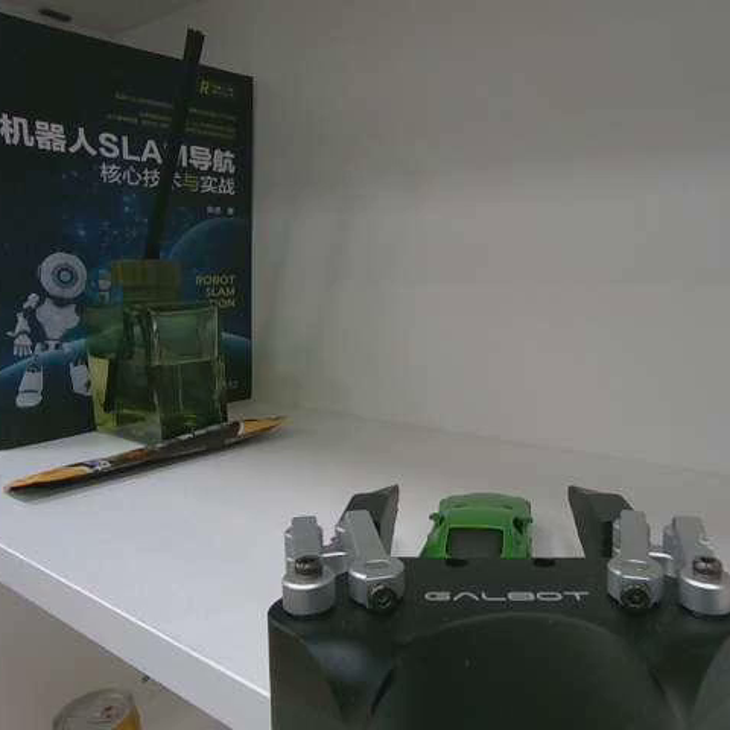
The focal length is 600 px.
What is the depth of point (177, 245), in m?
0.441
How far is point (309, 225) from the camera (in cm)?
45.1
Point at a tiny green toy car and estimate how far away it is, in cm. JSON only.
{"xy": [475, 525], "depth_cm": 20.6}
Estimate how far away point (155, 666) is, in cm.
18.4
